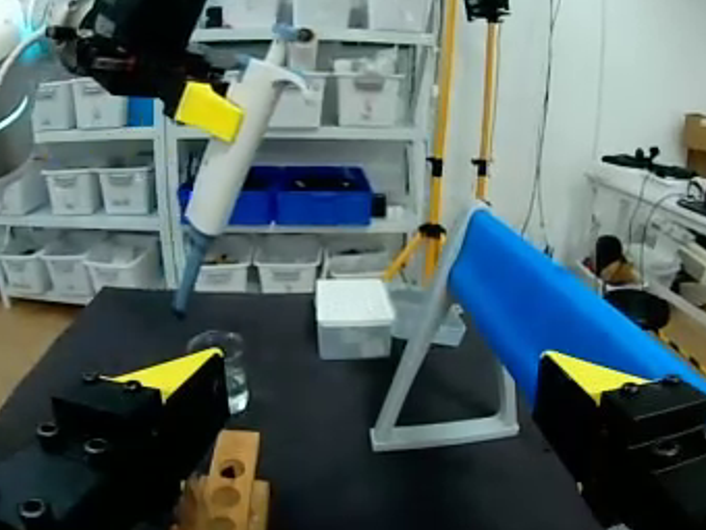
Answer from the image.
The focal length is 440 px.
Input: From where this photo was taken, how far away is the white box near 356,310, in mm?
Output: 595 mm
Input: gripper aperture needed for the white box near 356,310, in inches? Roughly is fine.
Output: 4 in
